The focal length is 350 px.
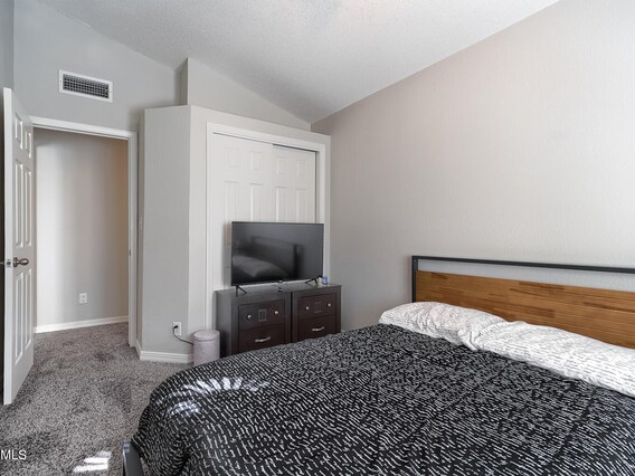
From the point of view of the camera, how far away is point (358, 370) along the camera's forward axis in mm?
1527

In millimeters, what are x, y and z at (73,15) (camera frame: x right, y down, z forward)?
(-2179, -1988, 3025)

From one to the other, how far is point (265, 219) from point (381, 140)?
52.8 inches

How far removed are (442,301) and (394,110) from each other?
5.51 ft

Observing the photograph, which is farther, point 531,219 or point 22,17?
point 22,17

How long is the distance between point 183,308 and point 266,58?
232 centimetres

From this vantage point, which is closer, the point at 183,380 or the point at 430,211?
the point at 183,380

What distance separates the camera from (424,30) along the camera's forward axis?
2.41 meters

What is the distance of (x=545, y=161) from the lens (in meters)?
2.13

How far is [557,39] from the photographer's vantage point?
2.07m

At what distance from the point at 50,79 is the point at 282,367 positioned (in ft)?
10.8

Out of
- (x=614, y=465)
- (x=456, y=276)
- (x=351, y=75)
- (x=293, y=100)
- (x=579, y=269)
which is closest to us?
(x=614, y=465)

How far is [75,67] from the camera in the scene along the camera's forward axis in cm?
310

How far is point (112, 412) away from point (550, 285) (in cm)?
276

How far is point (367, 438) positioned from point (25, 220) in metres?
2.95

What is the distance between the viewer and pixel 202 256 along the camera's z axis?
3.04 metres

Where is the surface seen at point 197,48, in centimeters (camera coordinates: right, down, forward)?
(-109, -172, 311)

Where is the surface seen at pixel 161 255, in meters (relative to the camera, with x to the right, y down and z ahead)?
(-1.38, 0.15, 3.03)

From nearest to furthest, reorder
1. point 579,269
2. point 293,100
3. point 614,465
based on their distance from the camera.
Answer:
point 614,465 → point 579,269 → point 293,100

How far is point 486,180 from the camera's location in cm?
242

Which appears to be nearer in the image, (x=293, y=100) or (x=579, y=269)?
(x=579, y=269)

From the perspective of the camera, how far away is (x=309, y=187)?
380 cm

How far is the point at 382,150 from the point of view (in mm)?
3185
